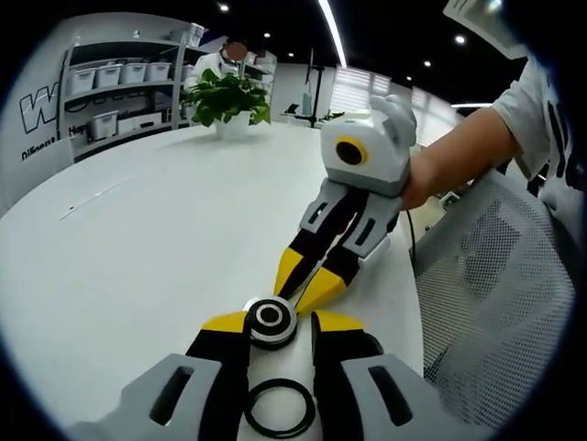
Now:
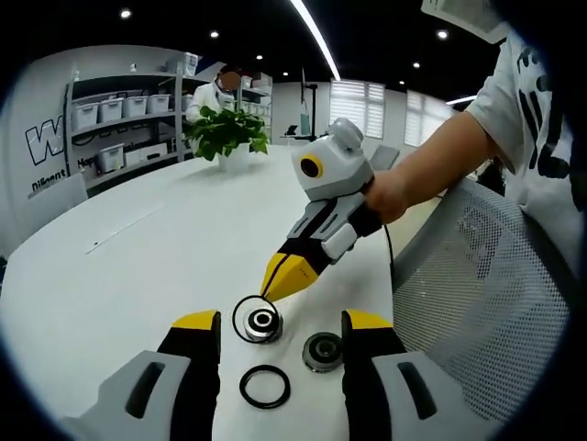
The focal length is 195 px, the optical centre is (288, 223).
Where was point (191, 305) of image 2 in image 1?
[173, 290]
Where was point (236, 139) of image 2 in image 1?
[237, 105]
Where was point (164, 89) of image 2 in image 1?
[165, 58]
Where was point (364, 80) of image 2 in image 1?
[371, 71]
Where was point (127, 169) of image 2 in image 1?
[119, 137]
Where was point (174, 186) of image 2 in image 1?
[165, 151]
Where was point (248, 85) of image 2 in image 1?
[251, 62]
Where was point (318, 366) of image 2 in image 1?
hidden
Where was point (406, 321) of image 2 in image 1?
[426, 319]
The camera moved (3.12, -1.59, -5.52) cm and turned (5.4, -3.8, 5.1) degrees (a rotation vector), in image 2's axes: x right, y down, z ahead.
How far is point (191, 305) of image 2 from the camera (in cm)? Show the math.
Match in image 1: (173, 290)
Lens distortion: too large to triangulate
Depth ~ 20.9 cm
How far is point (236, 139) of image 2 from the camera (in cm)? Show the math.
Match in image 1: (237, 105)
Lens distortion: too large to triangulate
Depth ~ 70.8 cm
